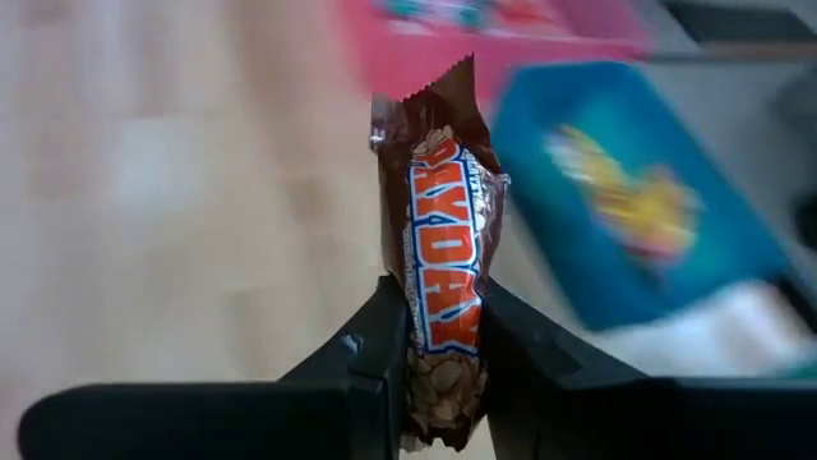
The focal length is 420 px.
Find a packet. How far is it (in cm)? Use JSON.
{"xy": [443, 184], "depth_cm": 9.6}
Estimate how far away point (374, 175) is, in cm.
28.7
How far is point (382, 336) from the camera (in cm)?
7.2
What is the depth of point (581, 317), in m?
0.266
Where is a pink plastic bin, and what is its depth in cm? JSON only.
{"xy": [404, 59], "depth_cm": 29.0}
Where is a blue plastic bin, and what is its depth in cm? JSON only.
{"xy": [596, 96], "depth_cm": 34.3}
